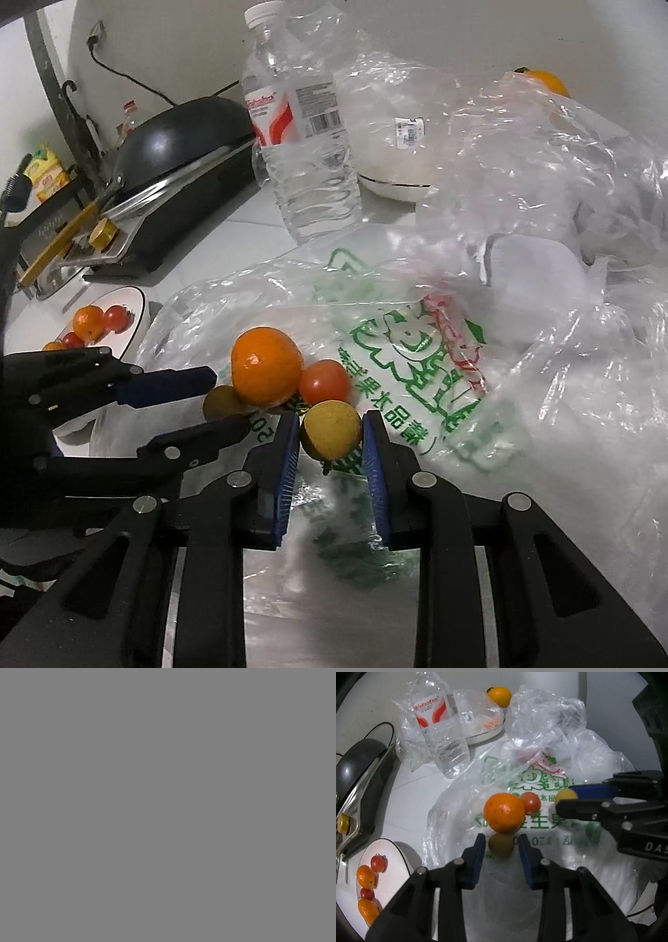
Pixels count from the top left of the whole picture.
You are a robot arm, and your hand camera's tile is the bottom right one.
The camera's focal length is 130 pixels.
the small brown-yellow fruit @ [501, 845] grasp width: 0.025 m.
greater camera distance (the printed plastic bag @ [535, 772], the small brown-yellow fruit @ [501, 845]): The printed plastic bag.
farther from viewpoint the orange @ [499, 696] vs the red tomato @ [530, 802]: The orange.
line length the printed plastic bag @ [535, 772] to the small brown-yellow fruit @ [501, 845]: 0.133 m.
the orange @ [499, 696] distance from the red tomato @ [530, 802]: 0.407 m.
